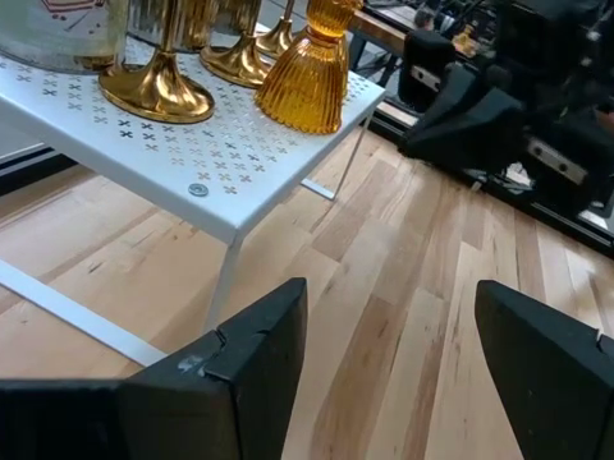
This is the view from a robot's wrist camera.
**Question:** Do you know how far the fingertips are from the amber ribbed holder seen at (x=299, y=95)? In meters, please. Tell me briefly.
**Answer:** My estimate: 0.23 m.

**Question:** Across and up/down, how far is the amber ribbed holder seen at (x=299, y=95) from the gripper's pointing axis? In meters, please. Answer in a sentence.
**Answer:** Shift 0.05 m to the left and 0.05 m up.

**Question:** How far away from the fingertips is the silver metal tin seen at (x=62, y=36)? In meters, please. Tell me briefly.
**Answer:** 0.25 m in a straight line.

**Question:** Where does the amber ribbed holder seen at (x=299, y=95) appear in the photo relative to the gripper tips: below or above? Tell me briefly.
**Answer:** The amber ribbed holder seen at (x=299, y=95) appears above the gripper tips in the photo.

